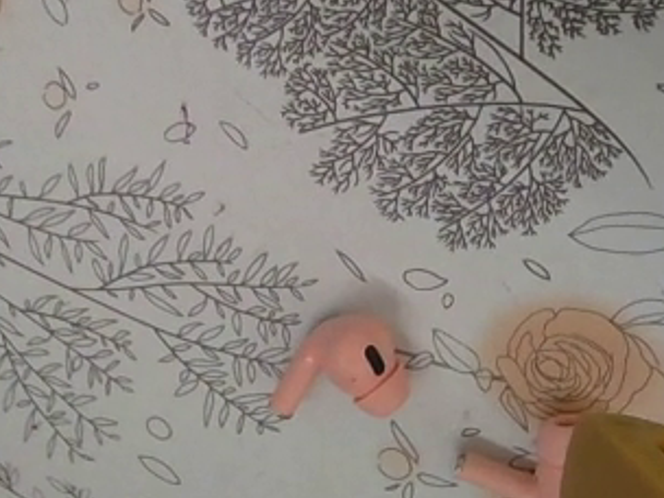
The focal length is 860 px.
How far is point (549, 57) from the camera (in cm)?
16.0
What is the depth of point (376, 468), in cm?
19.0
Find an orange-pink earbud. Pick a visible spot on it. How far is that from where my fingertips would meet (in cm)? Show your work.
Where the fingertips would meet: pixel (258, 460), depth ≈ 9.4 cm
Orange-pink earbud: pixel (350, 346), depth ≈ 17.1 cm
Forward = object depth - fingertip depth = 17.1 - 9.4 = 7.7 cm
Right of the fingertips ≈ 1.9 cm
Down from the fingertips ≈ 0.5 cm
Straight-line distance = √(forward² + right² + down²) = √(7.7² + 1.9² + 0.5²) = 7.9 cm
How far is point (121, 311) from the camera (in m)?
0.200
